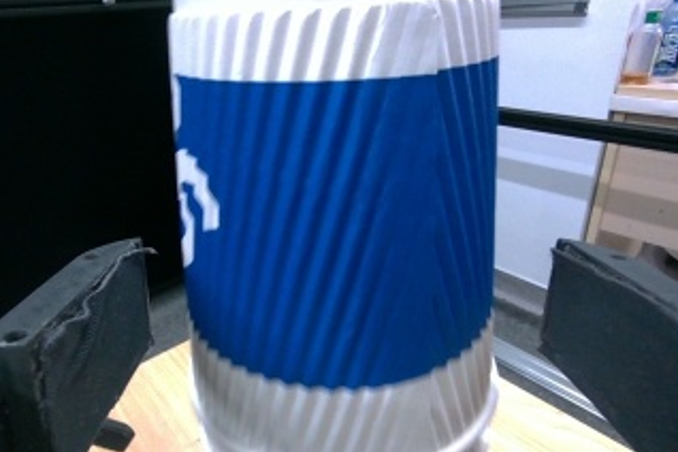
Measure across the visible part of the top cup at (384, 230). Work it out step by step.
True size ≈ 6.1 cm
Opposite edges: (182, 230), (493, 230)
Apparent size = 493 - 182 = 311 px
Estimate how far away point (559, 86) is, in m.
1.288
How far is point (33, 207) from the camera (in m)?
1.196
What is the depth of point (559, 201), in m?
1.405
